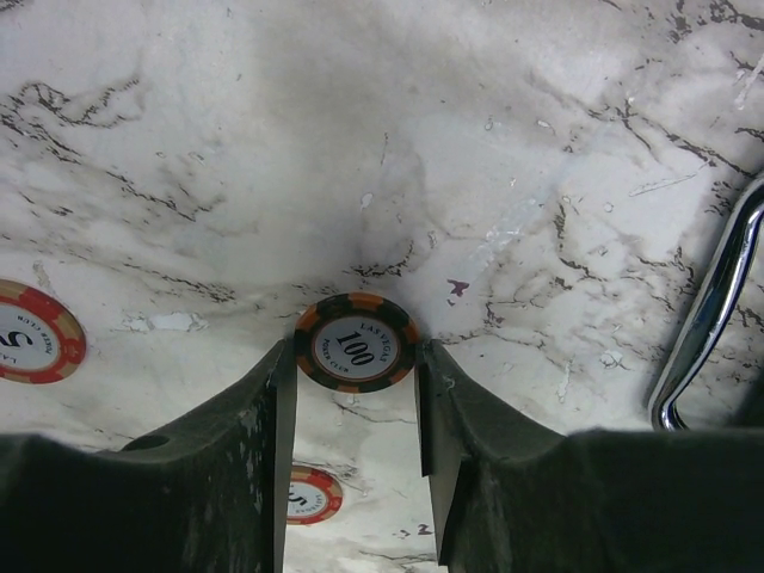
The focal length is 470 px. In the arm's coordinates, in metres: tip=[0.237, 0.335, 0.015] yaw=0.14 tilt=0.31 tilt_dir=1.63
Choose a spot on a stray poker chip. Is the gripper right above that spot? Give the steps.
Stray poker chip: at (41, 334)
Going straight down, the gripper lands at: (367, 351)
Gap right in the image ≈ -0.102 m
Gap up in the image ≈ 0.009 m
Image right, in the arm's axes = (cos(yaw), sin(yaw)) = (cos(0.14), sin(0.14)) = (0.990, 0.140)
Image up, in the arm's axes = (-sin(yaw), cos(yaw)) = (-0.140, 0.990)
Move = gap right * image right + gap up * image up = -0.102 * (0.990, 0.140) + 0.009 * (-0.140, 0.990) = (-0.102, -0.005) m
Target = tip + move = (0.237, 0.335) + (-0.102, -0.005) = (0.135, 0.330) m
Length of the move = sqrt((-0.102)^2 + (-0.005)^2) = 0.102 m
Lined up (within 0.02 m)? 0.102 >= 0.02, so no
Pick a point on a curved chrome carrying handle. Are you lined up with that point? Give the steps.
Curved chrome carrying handle: at (714, 303)
Going straight down, the gripper lands at: (367, 351)
Gap right in the image ≈ 0.100 m
Gap up in the image ≈ 0.020 m
Image right, in the arm's axes = (cos(yaw), sin(yaw)) = (cos(0.14), sin(0.14)) = (0.990, 0.140)
Image up, in the arm's axes = (-sin(yaw), cos(yaw)) = (-0.140, 0.990)
Move = gap right * image right + gap up * image up = 0.100 * (0.990, 0.140) + 0.020 * (-0.140, 0.990) = (0.096, 0.034) m
Target = tip + move = (0.237, 0.335) + (0.096, 0.034) = (0.333, 0.369) m
Length of the move = sqrt(0.096^2 + 0.034^2) = 0.102 m
Lined up (within 0.02 m)? 0.102 >= 0.02, so no
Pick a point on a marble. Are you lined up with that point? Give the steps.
Marble: at (523, 170)
Going straight down, the gripper lands at: (367, 351)
Gap right in the image ≈ 0.041 m
Gap up in the image ≈ 0.058 m
Image right, in the arm's axes = (cos(yaw), sin(yaw)) = (cos(0.14), sin(0.14)) = (0.990, 0.140)
Image up, in the arm's axes = (-sin(yaw), cos(yaw)) = (-0.140, 0.990)
Move = gap right * image right + gap up * image up = 0.041 * (0.990, 0.140) + 0.058 * (-0.140, 0.990) = (0.032, 0.063) m
Target = tip + move = (0.237, 0.335) + (0.032, 0.063) = (0.269, 0.398) m
Length of the move = sqrt(0.032^2 + 0.063^2) = 0.071 m
Lined up (within 0.02 m)? 0.071 >= 0.02, so no
